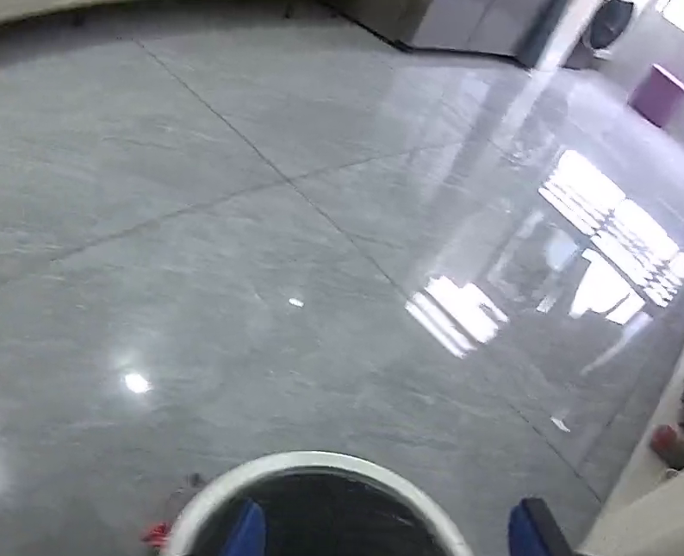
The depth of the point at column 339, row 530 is 43.8 centimetres.
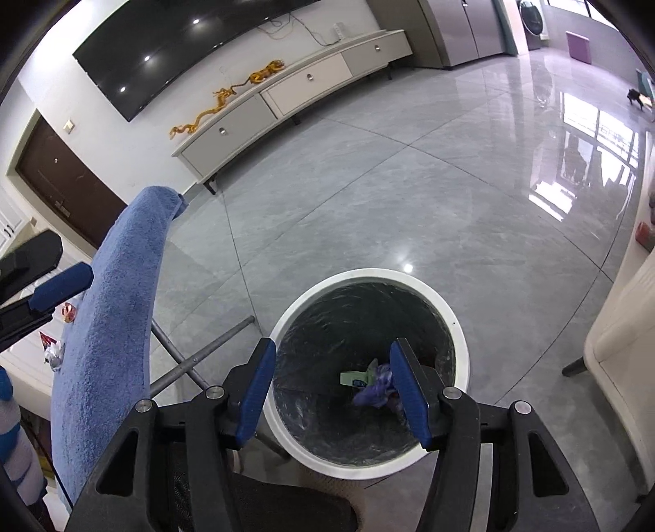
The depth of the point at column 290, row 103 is 125.9 centimetres.
